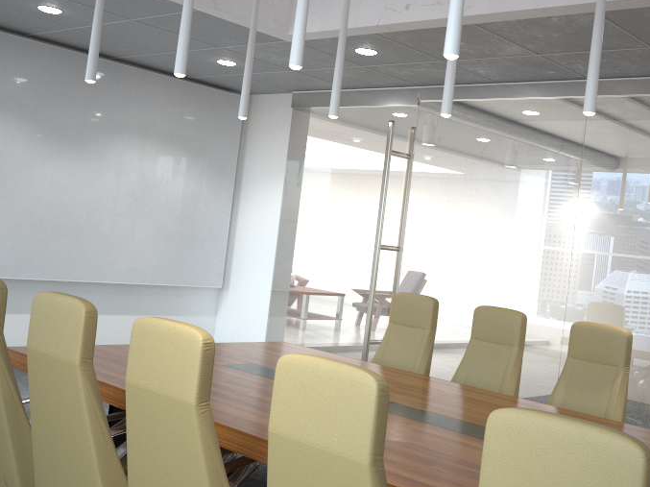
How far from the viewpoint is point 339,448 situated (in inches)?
99.4

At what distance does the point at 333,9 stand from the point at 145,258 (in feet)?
14.3

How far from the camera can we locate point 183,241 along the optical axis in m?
10.5

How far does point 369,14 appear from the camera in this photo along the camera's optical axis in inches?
267

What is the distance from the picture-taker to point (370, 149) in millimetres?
9569

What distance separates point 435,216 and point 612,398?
3702 mm

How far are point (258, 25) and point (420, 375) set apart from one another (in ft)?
10.8

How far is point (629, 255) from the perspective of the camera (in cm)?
734

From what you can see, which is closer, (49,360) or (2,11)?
(49,360)

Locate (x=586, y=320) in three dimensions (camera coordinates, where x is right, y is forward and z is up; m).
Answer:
(2.36, 7.59, -0.70)

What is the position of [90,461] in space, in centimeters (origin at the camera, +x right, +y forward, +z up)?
(-96, 362, -90)

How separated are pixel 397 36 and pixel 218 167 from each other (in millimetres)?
4290

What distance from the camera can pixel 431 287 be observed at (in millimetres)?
8825

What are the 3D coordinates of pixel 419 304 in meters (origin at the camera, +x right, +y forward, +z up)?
(0.74, 6.70, -0.48)

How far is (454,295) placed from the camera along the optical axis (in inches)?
339

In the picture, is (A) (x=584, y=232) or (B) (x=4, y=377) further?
(A) (x=584, y=232)

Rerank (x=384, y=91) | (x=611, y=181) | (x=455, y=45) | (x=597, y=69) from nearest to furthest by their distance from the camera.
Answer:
(x=455, y=45)
(x=597, y=69)
(x=611, y=181)
(x=384, y=91)

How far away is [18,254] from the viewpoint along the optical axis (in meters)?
9.07

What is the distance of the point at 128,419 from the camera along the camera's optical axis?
3343 millimetres

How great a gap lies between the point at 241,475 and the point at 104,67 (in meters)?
6.73

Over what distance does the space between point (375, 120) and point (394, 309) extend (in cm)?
328

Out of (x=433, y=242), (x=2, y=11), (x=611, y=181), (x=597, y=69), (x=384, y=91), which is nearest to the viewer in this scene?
(x=597, y=69)

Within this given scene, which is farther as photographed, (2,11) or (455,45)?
(2,11)
